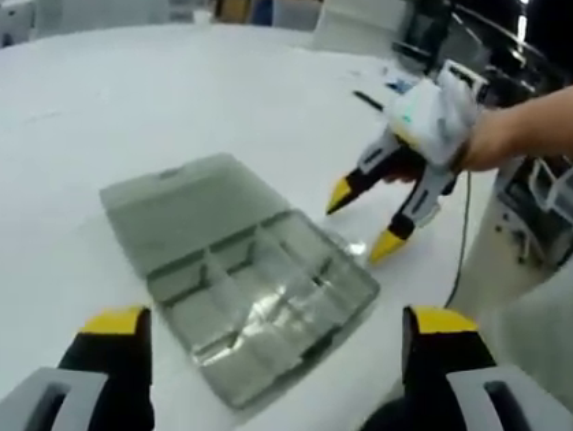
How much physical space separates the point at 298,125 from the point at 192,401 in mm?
464

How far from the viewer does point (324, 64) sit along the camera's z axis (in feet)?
2.94

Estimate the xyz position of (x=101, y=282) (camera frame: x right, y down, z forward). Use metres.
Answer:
(-0.164, 0.065, 0.218)

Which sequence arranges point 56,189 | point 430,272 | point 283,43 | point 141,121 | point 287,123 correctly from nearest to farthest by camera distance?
point 56,189, point 430,272, point 141,121, point 287,123, point 283,43

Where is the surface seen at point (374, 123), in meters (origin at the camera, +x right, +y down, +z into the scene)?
(0.205, -0.208, 0.627)

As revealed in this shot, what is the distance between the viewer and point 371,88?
33.13 inches

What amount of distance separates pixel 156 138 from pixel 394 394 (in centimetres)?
42.8

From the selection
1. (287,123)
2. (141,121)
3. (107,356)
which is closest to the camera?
(107,356)

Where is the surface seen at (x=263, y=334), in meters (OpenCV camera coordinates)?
(-0.019, 0.104, 0.239)

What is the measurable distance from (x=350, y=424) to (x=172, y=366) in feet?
0.51

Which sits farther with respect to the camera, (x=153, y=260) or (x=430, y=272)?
(x=430, y=272)

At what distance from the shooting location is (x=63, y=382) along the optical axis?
0.05m

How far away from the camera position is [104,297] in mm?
211

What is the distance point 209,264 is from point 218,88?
0.44m

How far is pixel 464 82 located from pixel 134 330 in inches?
10.59

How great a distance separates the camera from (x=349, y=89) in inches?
30.09

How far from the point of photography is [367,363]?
241 mm

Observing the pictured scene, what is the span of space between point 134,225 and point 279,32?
1254 mm

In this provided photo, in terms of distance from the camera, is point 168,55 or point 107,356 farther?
point 168,55

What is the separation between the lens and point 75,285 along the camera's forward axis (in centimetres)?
20.6

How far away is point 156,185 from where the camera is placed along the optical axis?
29.0 cm

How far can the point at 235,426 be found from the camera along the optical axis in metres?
0.18

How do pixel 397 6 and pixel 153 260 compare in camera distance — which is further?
pixel 397 6
